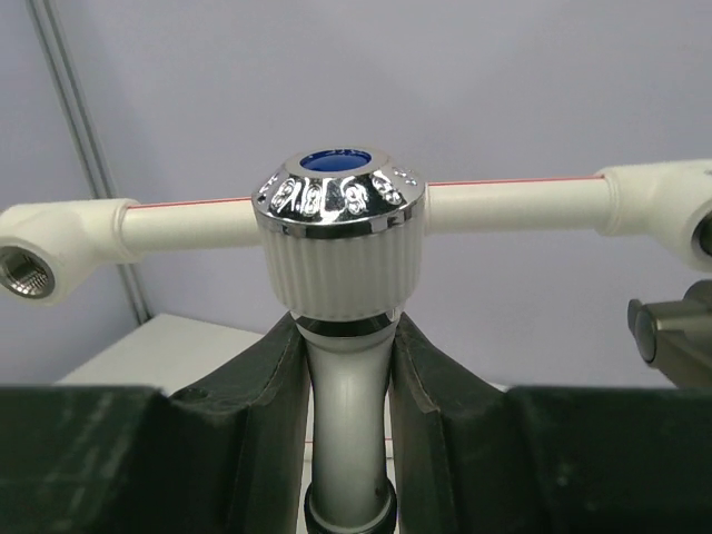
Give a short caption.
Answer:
Gripper at a white pipe fitting
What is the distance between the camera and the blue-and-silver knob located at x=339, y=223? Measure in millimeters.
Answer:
82
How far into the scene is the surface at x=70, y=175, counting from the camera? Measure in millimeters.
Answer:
762
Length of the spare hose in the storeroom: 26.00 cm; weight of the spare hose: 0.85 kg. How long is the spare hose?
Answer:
26.00 cm
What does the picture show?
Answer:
Dark gripper fingers are on either side of a white pipe fitting topped by a ribbed knob with a shiny silver rim and a blue cap, in front of a pale wall.
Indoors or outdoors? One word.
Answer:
Indoors
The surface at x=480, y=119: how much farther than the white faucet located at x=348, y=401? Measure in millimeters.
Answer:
388
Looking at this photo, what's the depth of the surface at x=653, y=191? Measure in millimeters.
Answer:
181
